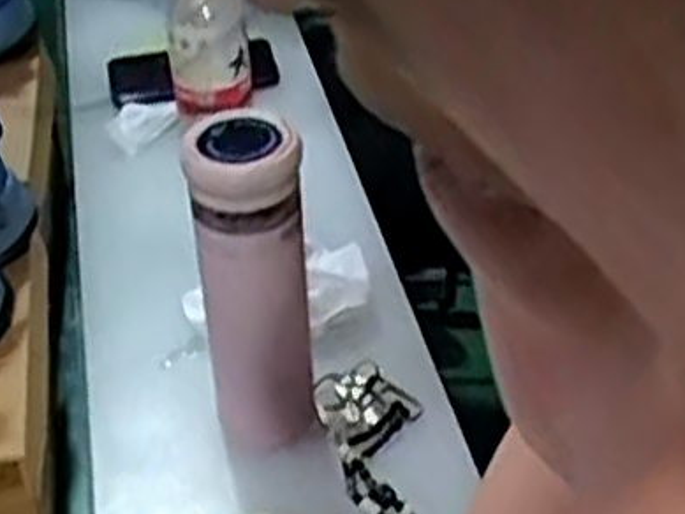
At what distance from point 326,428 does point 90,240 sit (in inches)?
13.62

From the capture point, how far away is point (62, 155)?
42.98 inches

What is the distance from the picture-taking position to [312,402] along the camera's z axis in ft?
2.693

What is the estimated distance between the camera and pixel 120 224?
42.57 inches

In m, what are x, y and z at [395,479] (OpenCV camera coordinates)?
(0.032, 0.138, 0.766)

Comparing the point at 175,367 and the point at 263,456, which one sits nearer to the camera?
the point at 263,456

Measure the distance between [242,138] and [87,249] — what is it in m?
0.366

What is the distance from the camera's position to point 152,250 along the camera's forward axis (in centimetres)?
110.7

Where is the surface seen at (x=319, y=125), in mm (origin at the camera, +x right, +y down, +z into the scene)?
(-22, -125, 1156)

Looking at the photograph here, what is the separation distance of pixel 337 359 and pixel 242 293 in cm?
15.3

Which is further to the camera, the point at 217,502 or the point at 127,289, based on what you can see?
the point at 127,289

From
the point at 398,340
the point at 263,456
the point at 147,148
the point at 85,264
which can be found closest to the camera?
the point at 263,456

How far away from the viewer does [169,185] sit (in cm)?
114.4

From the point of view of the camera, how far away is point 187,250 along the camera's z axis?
115.1cm

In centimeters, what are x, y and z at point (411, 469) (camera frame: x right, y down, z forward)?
(4.2, 13.3, 77.2)

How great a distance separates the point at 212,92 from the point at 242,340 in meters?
0.362

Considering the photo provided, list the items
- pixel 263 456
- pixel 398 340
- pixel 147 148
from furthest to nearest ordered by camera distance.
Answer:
pixel 147 148 → pixel 398 340 → pixel 263 456

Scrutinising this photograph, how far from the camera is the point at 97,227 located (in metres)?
1.046

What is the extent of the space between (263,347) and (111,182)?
15.62 inches

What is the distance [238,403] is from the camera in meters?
0.747

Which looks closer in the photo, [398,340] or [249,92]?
[398,340]

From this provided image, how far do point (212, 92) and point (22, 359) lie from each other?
34.8 cm

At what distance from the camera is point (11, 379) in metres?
0.751
